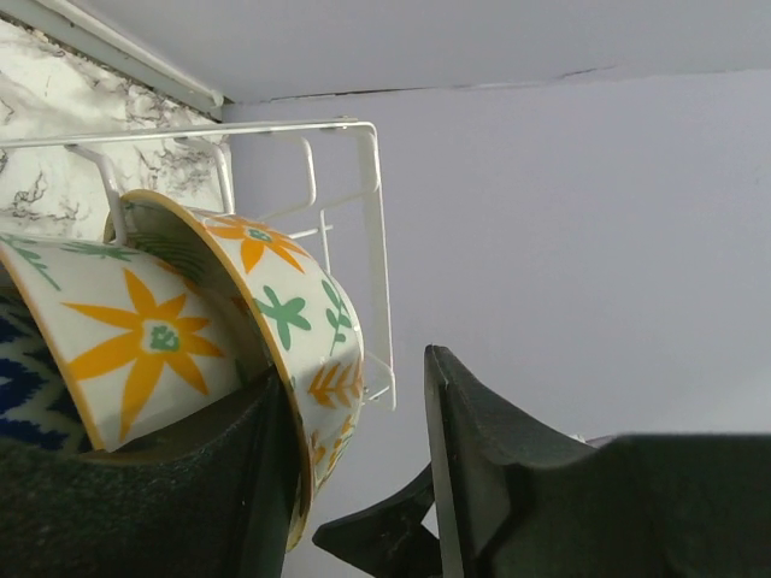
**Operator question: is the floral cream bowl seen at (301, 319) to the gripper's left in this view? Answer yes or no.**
yes

